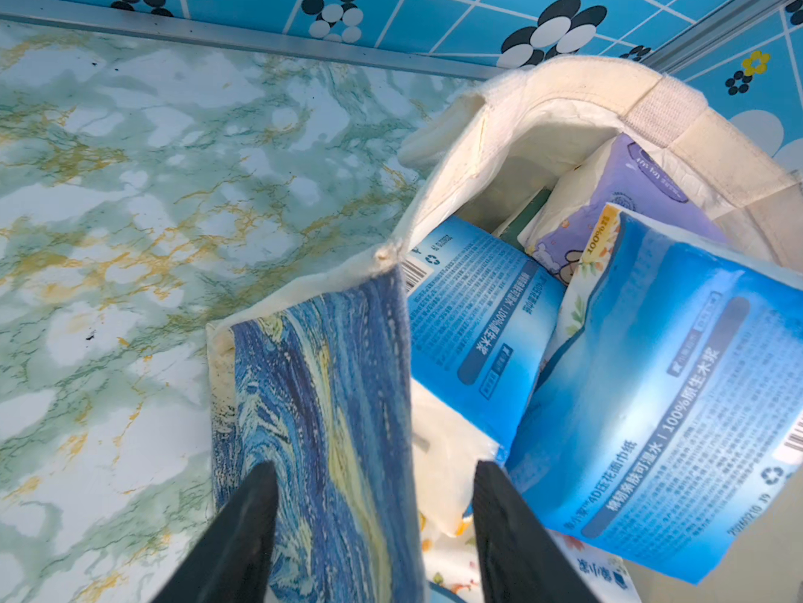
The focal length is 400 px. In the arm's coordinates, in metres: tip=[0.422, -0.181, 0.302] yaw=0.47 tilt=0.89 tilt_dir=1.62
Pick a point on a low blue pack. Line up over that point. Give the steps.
Low blue pack: pixel (470, 323)
Going straight down, the gripper lands at: (215, 423)
Offset right in the picture ≈ 0.077 m
Offset up in the picture ≈ 0.048 m
Picture right, in the arm's axes = (cos(yaw), sin(yaw)) = (cos(0.47), sin(0.47)) = (0.892, 0.453)
Picture up, in the arm's axes = (-sin(yaw), cos(yaw)) = (-0.453, 0.892)
Move = offset right * picture right + offset up * picture up = 0.077 * (0.892, 0.453) + 0.048 * (-0.453, 0.892) = (0.047, 0.078) m
Goal = tip + move = (0.422, -0.181) + (0.047, 0.078) = (0.469, -0.103) m
Length of the move = sqrt(0.047^2 + 0.078^2) = 0.091 m
Lined up already (within 0.02 m)? 0.091 >= 0.02, so no
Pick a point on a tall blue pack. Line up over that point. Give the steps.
Tall blue pack: pixel (696, 392)
Going straight down, the gripper lands at: (215, 423)
Offset right in the picture ≈ 0.136 m
Offset up in the picture ≈ 0.018 m
Picture right, in the arm's axes = (cos(yaw), sin(yaw)) = (cos(0.47), sin(0.47)) = (0.892, 0.453)
Picture up, in the arm's axes = (-sin(yaw), cos(yaw)) = (-0.453, 0.892)
Move = offset right * picture right + offset up * picture up = 0.136 * (0.892, 0.453) + 0.018 * (-0.453, 0.892) = (0.113, 0.078) m
Goal = tip + move = (0.422, -0.181) + (0.113, 0.078) = (0.535, -0.103) m
Length of the move = sqrt(0.113^2 + 0.078^2) = 0.137 m
Lined up already (within 0.02 m)? 0.137 >= 0.02, so no
